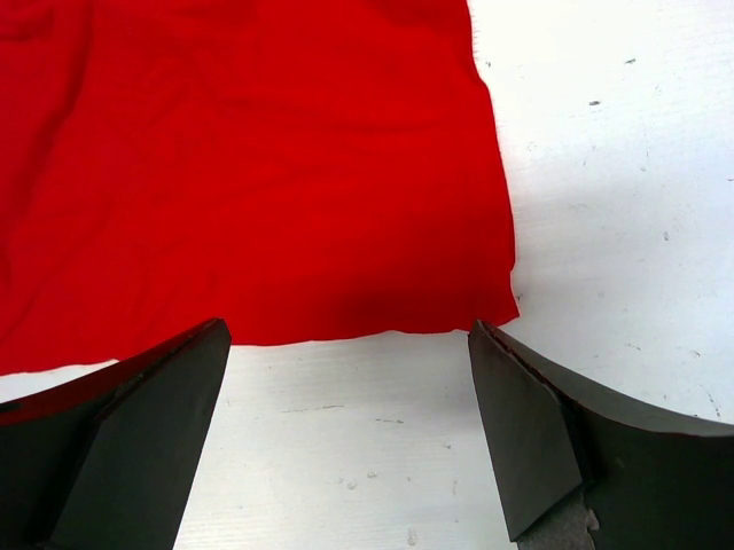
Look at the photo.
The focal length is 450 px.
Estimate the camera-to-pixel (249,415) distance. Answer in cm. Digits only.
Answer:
27.1
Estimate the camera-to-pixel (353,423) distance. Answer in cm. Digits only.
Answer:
26.5
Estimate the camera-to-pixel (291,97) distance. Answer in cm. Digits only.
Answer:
21.7
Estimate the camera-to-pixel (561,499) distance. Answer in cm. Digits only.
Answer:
8.1
